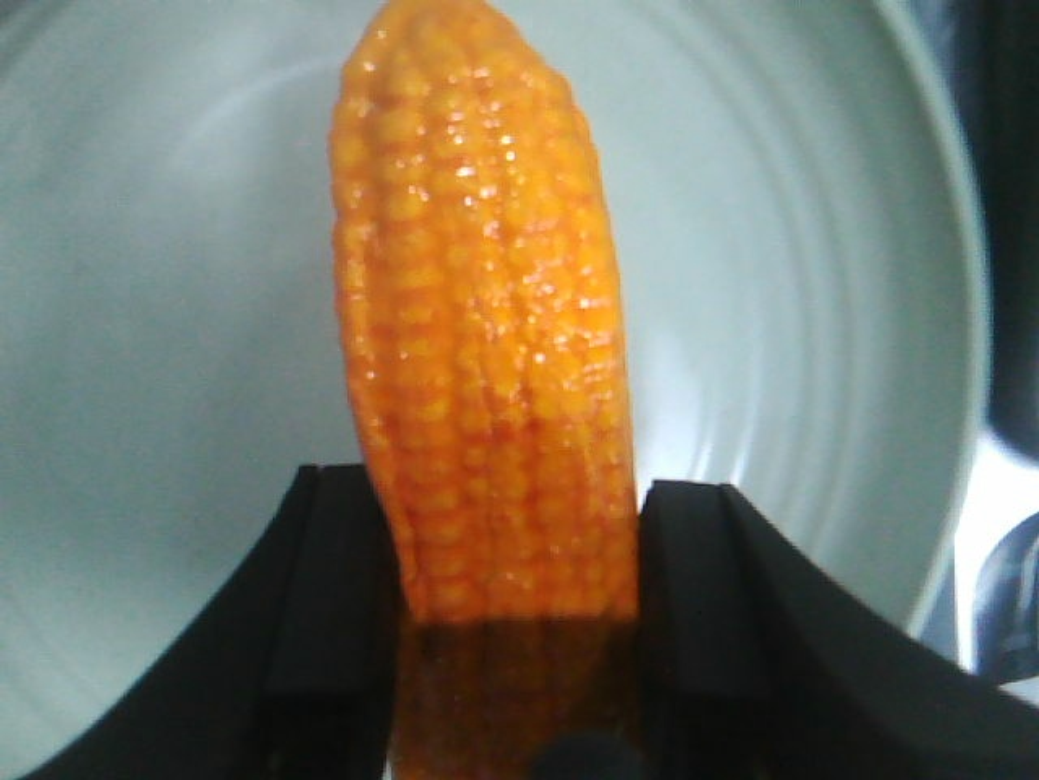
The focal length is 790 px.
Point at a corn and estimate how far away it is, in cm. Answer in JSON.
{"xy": [478, 285], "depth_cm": 9.2}
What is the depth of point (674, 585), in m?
0.091
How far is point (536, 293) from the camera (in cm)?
9.3
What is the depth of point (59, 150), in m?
0.131
